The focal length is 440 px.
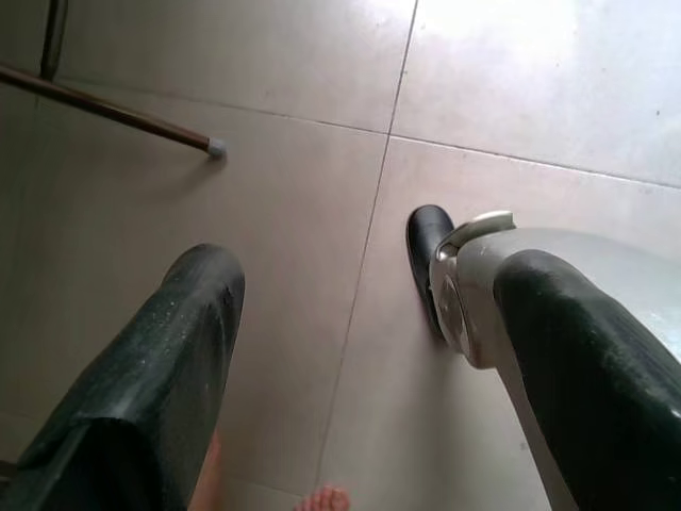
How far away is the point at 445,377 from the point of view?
2.074 ft

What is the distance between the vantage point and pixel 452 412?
0.632 m

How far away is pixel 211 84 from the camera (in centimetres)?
66.5

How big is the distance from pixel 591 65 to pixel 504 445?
549mm

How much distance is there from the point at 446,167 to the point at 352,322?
0.266 metres

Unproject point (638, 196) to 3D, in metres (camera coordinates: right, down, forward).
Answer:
(0.409, -0.082, 0.589)

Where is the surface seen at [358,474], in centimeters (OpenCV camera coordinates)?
(2.3, 33.4, 65.7)

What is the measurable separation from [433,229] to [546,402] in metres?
0.531

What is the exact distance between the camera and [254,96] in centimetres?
65.7

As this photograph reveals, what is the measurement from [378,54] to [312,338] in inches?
17.05

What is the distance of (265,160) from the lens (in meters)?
0.662

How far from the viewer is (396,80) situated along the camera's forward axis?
0.626m

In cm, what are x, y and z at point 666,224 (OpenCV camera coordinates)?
(44.5, -4.4, 58.6)

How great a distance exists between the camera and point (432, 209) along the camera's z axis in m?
0.619

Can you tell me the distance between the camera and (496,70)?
605 millimetres

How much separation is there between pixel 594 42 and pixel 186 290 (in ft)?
2.284

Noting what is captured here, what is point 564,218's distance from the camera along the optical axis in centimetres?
60.4

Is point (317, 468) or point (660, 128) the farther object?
point (317, 468)

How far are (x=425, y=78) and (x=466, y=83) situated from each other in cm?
5.9
